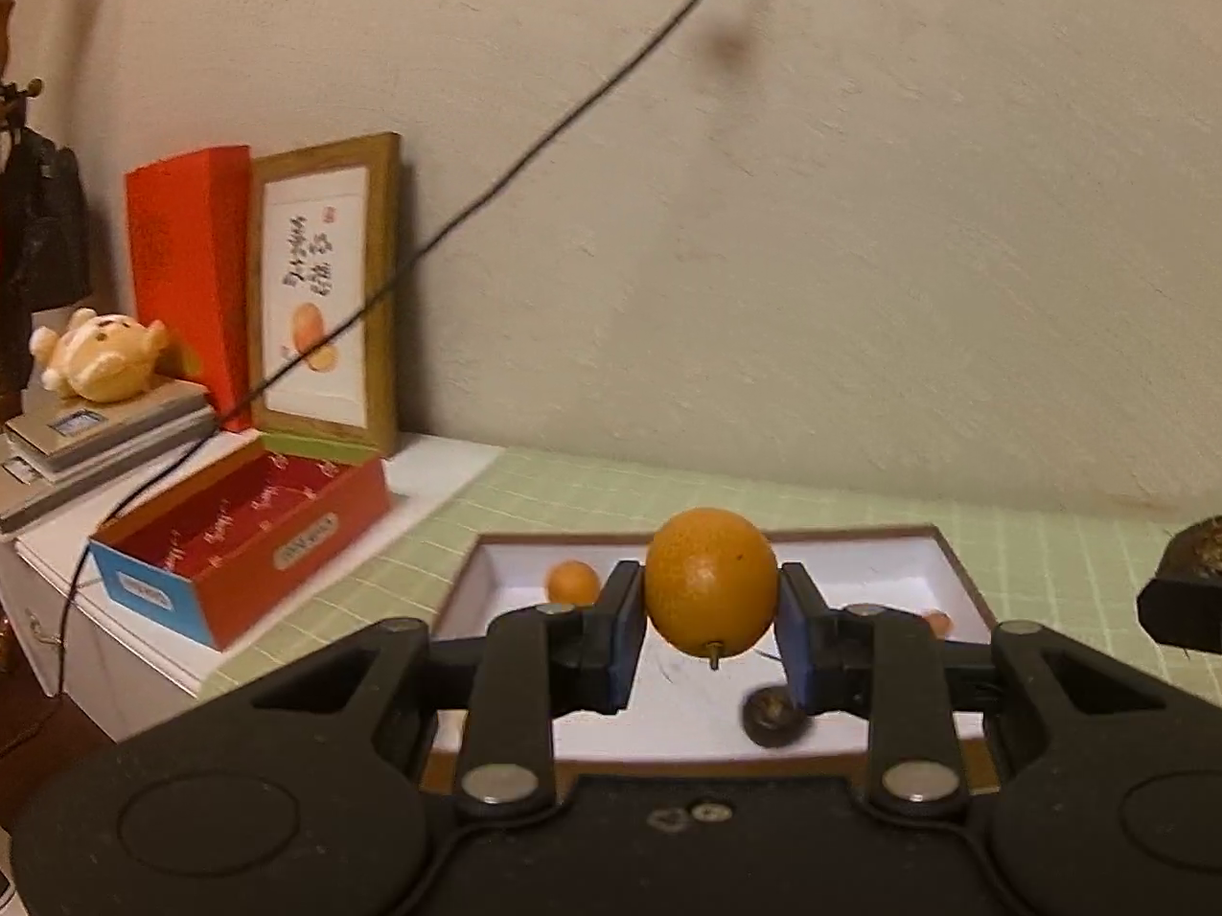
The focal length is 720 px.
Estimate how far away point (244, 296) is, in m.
0.751
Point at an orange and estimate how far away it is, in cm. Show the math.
Location: (711, 570)
Edge pixels: (710, 508), (710, 658)
Span in the image = 658 - 508 = 150 px
Physical span: about 3.2 cm
Distance from the camera = focal length * physical span / span in the image = 720 * 3.2 / 150 = 15.4 cm
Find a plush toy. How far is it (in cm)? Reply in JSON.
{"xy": [104, 358], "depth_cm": 64.0}
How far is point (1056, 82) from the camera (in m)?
0.501
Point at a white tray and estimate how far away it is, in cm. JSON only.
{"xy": [684, 708], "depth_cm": 38.4}
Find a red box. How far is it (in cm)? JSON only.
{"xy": [190, 207], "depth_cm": 68.5}
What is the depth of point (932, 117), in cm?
54.3
